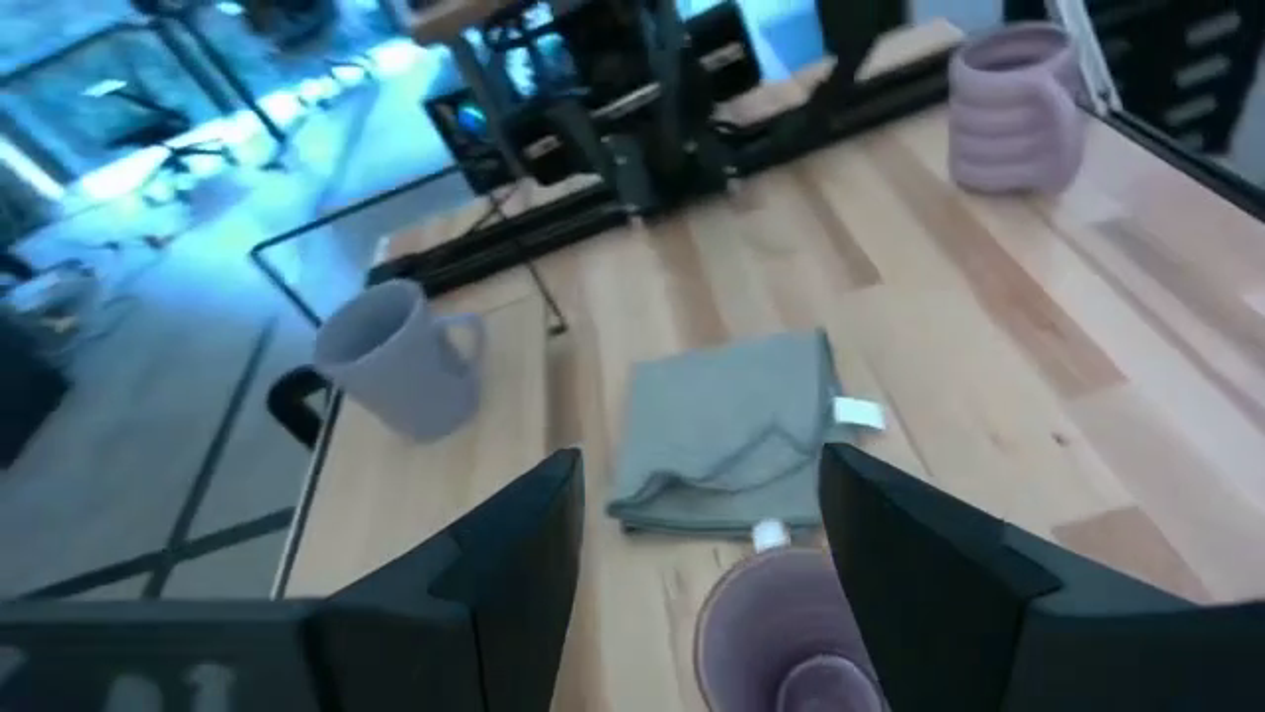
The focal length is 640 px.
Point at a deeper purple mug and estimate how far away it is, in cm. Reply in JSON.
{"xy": [1016, 88], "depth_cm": 45.9}
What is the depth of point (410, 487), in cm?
46.9
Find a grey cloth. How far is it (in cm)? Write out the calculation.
Location: (726, 406)
Opposite edges: (622, 446), (834, 428)
Size in the image = sqrt((834 - 622)**2 + (446 - 428)**2) = 213 px
True size ~ 14.5 cm
Distance = focal length * true size / size in the image = 640 * 14.5 / 213 = 43.6 cm
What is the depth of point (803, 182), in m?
0.64
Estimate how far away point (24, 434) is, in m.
2.61
